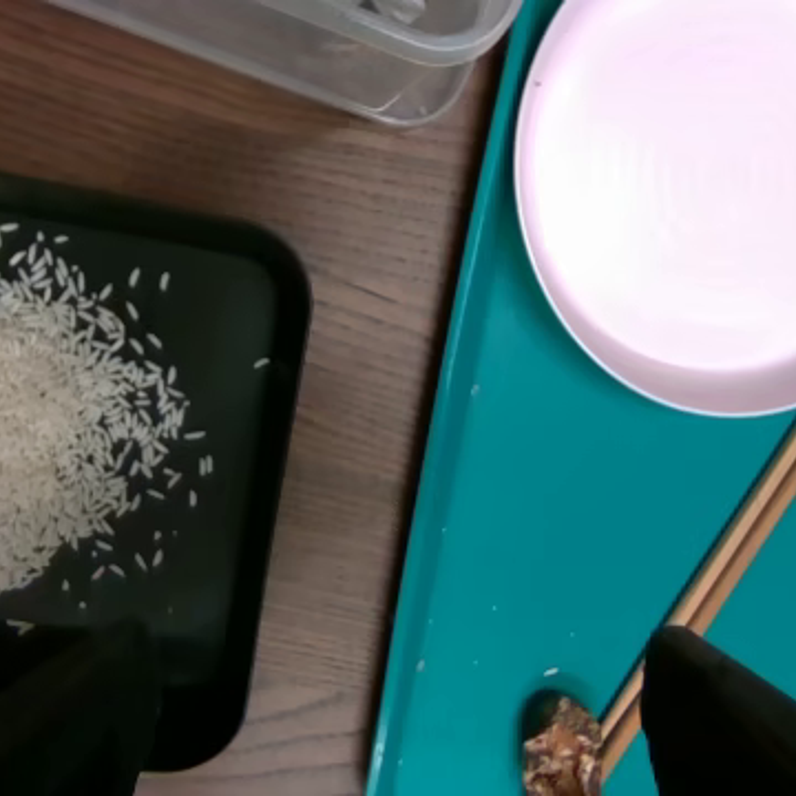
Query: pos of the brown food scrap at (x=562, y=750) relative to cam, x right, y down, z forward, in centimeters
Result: (6.5, 14.4, 29.4)
